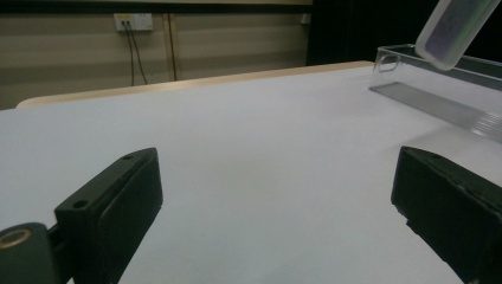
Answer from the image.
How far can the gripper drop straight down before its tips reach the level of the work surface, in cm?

9 centimetres

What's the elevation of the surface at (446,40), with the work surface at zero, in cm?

12 centimetres

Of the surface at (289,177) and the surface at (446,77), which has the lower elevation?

the surface at (289,177)

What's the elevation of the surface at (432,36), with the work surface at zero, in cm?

12 centimetres

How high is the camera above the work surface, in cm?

16 centimetres

